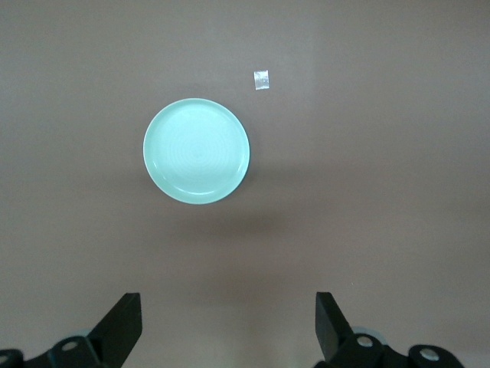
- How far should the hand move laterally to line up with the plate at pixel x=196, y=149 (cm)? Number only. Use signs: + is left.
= 8.2
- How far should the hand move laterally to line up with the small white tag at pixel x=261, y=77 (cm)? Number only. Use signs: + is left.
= -3.4
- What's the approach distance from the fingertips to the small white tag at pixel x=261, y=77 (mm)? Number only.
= 365
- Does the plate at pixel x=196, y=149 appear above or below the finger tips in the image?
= above
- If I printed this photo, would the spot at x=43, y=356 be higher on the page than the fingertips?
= no
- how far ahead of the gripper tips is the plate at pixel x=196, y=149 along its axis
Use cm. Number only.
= 37.8
